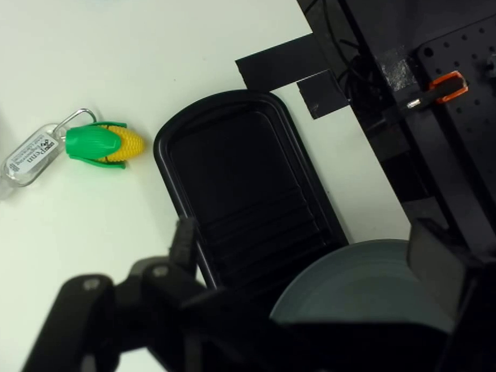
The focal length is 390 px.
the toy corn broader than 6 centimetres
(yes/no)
no

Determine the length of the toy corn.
7.5 centimetres

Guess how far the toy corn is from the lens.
38.6 centimetres

